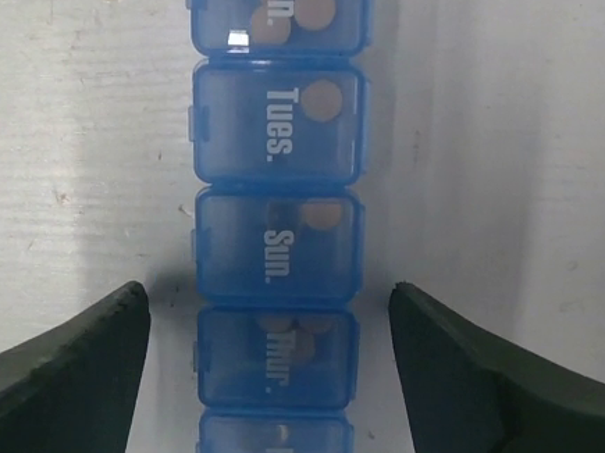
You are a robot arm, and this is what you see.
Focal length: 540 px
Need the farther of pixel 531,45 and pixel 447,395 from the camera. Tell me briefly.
Pixel 531,45, it's more distant.
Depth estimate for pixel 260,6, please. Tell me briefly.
12.0 centimeters, roughly.
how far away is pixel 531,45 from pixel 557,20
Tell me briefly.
Somewhere around 0.8 centimeters.
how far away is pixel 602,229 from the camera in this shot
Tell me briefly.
Its depth is about 15.0 centimeters.
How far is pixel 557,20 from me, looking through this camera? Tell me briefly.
Roughly 13.9 centimeters from the viewpoint.
